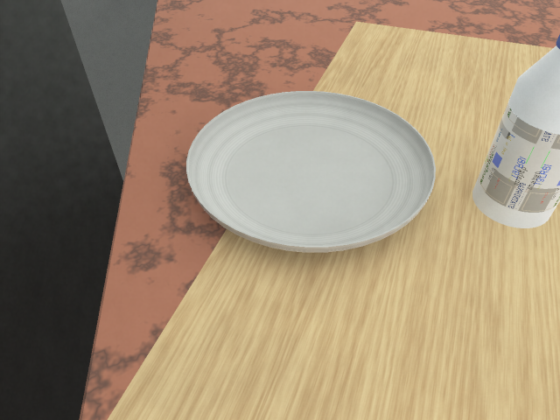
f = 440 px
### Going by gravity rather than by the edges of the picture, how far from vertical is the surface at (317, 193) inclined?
90°

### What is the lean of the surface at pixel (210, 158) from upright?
67°

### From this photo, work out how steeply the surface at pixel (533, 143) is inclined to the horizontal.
90°

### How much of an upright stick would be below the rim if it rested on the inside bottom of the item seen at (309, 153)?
18 millimetres

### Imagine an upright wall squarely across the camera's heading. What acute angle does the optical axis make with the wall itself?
45°

